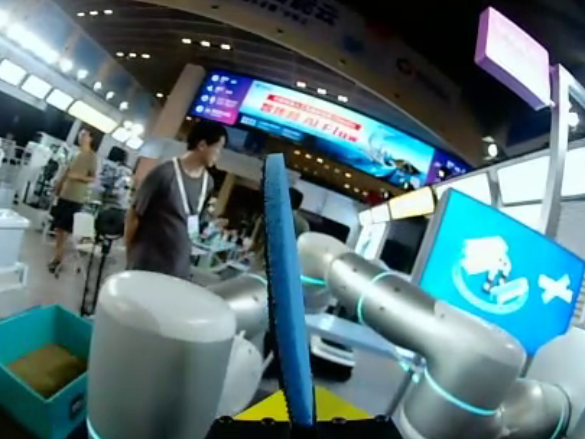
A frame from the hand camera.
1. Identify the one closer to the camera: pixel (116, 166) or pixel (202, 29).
pixel (202, 29)
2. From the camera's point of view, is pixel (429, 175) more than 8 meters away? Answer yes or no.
No.
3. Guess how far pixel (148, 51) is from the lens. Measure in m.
6.03
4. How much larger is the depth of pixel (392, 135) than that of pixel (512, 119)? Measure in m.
2.26
